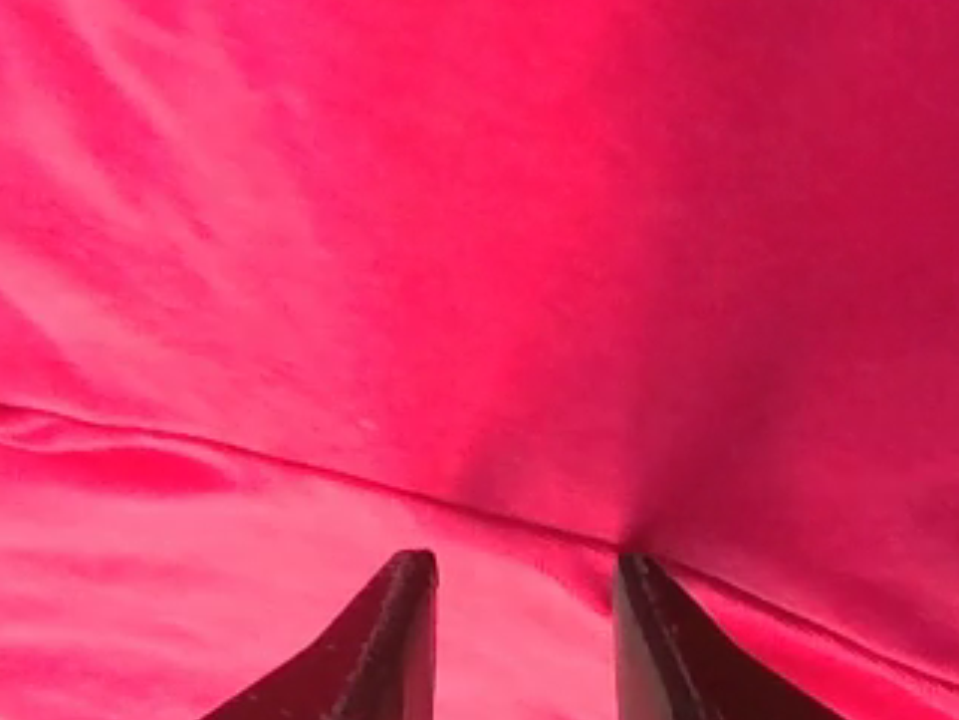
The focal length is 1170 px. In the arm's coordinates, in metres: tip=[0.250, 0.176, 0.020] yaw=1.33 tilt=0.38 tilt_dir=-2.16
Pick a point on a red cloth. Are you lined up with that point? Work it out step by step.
Red cloth: pixel (186, 153)
Where the gripper would land: (538, 539)
Gap right in the image ≈ -0.041 m
Gap up in the image ≈ 0.050 m
Image right, in the arm's axes = (cos(yaw), sin(yaw)) = (cos(1.33), sin(1.33)) = (0.238, 0.971)
Image up, in the arm's axes = (-sin(yaw), cos(yaw)) = (-0.971, 0.238)
Move = gap right × image right + gap up × image up = -0.041 × (0.238, 0.971) + 0.050 × (-0.971, 0.238) = (-0.058, -0.028) m
New position = tip + move = (0.250, 0.176) + (-0.058, -0.028) = (0.192, 0.148) m
Length of the move = √((-0.058)² + (-0.028)²) = 0.064 m
Lined up (within 0.02 m)? 0.064 ≥ 0.02, so no
